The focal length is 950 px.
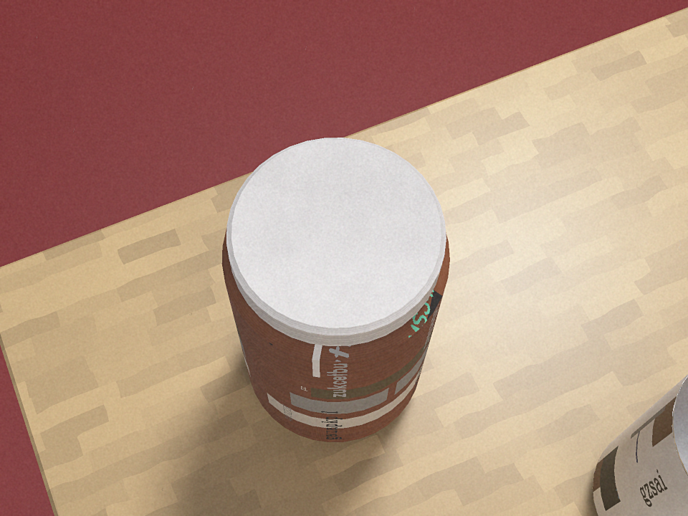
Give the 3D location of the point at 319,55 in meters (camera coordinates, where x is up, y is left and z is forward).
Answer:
(0.330, 0.039, 1.556)

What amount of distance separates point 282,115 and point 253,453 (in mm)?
1105

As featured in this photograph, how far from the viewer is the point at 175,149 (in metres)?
1.479

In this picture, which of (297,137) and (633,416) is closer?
(633,416)

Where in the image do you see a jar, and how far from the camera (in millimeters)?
[335, 284], 328 millimeters

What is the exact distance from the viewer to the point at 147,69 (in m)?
1.540

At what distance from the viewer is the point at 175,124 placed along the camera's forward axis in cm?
149.8

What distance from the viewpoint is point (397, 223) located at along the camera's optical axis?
1.109 ft

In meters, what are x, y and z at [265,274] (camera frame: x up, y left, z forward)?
(-0.006, 0.027, 0.329)

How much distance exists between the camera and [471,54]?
5.119 feet

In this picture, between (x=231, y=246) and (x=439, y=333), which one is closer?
(x=231, y=246)

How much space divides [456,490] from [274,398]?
10.0 cm

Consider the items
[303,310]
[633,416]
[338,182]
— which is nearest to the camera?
[303,310]

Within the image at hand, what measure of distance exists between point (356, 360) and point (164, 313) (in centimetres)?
16.9

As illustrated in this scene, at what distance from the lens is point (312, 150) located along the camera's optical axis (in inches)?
13.79

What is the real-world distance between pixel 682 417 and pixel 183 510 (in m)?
0.227

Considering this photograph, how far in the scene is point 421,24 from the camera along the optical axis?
62.39 inches

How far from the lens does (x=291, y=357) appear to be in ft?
1.127
